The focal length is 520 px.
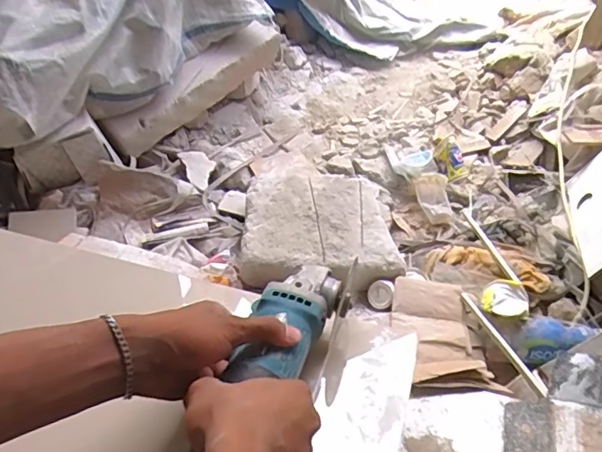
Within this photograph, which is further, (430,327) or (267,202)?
(267,202)

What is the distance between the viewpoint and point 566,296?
77.2cm

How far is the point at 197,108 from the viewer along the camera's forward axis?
42.52 inches

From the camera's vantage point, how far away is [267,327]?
18.14 inches

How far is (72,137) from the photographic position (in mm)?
884

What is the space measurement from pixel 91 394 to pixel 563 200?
2.709 ft

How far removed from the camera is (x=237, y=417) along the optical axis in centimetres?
35.7

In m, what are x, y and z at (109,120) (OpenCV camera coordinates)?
(-0.342, -0.189, 0.957)

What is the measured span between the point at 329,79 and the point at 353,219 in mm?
616

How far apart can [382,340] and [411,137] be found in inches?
26.85

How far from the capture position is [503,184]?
100.6 centimetres

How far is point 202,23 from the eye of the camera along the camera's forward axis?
1.072m

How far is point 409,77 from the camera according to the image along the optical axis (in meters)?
1.356

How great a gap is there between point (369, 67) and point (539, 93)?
466mm

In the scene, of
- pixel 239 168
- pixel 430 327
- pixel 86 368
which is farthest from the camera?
pixel 239 168

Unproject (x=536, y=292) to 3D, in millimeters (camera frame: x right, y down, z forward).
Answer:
(364, 103, 787)

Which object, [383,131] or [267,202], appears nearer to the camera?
[267,202]

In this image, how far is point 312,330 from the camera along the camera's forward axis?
50.5cm

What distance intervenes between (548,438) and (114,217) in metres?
0.745

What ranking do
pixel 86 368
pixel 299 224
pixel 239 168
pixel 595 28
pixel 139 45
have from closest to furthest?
pixel 86 368 < pixel 299 224 < pixel 139 45 < pixel 239 168 < pixel 595 28

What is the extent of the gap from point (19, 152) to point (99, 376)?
22.77 inches

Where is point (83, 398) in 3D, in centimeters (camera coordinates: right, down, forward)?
(-15.7, 12.5, 38.8)

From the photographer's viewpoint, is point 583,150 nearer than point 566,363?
No
